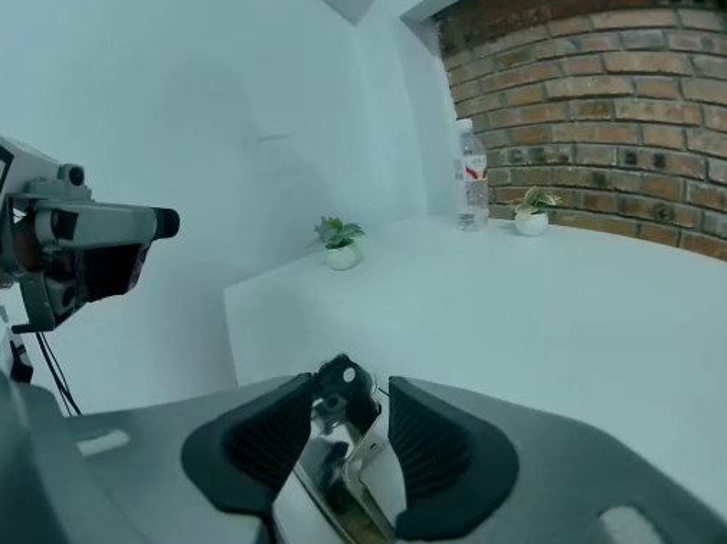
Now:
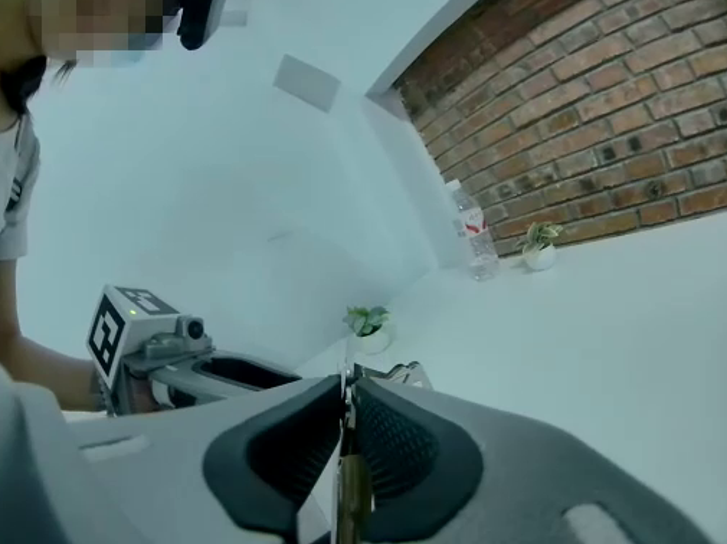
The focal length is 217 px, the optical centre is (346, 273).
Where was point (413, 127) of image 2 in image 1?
[442, 64]
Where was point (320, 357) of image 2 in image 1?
[282, 269]
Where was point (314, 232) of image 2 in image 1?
[308, 142]
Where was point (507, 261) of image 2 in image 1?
[497, 221]
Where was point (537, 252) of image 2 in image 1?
[529, 215]
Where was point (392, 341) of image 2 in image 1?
[359, 262]
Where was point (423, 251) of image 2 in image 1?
[417, 191]
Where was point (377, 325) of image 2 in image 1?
[348, 240]
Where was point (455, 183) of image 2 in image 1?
[467, 122]
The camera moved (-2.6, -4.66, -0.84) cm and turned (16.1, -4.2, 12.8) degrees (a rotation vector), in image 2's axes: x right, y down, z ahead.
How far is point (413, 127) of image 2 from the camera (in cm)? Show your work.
Match in image 1: (442, 64)
Lens distortion: too large to triangulate
Depth by eye ≈ 69.0 cm
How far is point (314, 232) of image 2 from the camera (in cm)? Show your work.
Match in image 1: (308, 142)
Lens distortion: too large to triangulate
Depth by eye ≈ 62.8 cm
